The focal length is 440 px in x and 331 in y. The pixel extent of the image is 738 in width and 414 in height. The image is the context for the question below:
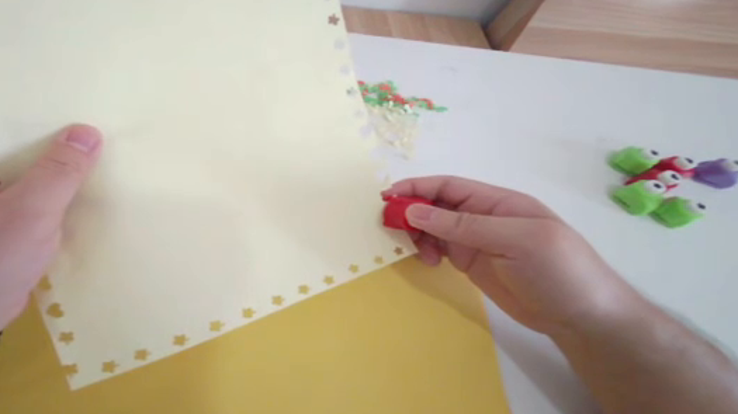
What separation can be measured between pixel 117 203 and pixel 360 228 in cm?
14.2

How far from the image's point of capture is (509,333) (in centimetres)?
32.5

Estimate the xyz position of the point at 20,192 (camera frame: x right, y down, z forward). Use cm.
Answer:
(-14.3, -0.7, 15.6)

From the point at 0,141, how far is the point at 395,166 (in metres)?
0.278

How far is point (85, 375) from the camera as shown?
0.600 feet

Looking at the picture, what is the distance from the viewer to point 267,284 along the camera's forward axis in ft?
0.768

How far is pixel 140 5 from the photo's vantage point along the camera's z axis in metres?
0.184

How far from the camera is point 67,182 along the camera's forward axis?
172 mm

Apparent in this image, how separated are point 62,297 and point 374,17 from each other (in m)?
1.006

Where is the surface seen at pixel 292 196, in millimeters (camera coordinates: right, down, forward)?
(-44, -8, 245)

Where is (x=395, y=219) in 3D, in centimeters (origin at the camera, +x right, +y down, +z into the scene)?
(1.4, 1.0, 28.9)

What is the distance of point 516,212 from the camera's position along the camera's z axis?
0.857ft

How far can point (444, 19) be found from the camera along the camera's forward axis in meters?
0.995

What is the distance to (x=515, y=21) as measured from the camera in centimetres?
92.8

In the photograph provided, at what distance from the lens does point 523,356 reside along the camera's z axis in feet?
1.047
